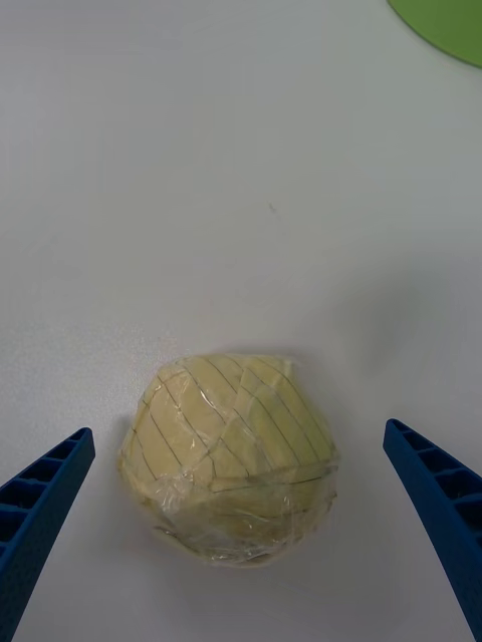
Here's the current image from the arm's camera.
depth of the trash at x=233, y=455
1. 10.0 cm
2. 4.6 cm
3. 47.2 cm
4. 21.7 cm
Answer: 1.
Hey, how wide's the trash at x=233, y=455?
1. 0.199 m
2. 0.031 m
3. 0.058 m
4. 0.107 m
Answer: 3.
